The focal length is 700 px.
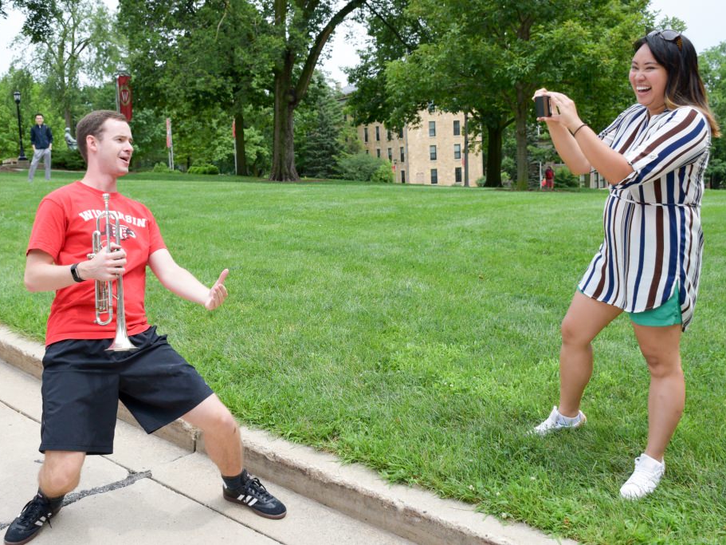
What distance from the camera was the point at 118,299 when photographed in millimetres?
2901

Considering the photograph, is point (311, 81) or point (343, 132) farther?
point (343, 132)

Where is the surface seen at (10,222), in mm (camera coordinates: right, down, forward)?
(-5623, -801, 11138)

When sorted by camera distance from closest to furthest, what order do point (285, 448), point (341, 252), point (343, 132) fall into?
point (285, 448) < point (341, 252) < point (343, 132)

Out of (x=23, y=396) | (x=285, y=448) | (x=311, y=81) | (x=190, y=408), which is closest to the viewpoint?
(x=190, y=408)

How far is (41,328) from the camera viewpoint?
18.1ft

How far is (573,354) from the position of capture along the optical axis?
336 centimetres

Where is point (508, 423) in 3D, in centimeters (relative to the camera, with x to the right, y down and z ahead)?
(76, 79, 369)

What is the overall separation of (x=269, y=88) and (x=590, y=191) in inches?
637

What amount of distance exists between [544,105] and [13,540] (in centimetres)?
286

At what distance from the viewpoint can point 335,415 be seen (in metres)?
3.83

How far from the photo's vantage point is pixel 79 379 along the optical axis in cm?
291

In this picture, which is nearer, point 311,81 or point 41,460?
point 41,460

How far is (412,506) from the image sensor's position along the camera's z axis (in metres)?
2.99

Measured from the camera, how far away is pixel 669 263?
115 inches

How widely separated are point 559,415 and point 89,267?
234 centimetres

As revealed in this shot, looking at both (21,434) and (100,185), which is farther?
(21,434)

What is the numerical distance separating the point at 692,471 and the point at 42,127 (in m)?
19.3

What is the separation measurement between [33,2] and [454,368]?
21130mm

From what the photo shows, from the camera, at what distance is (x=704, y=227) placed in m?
11.0

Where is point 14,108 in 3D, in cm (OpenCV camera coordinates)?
(-3220, -1510, 6451)

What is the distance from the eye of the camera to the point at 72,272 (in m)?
2.76

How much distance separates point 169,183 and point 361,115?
16727 mm
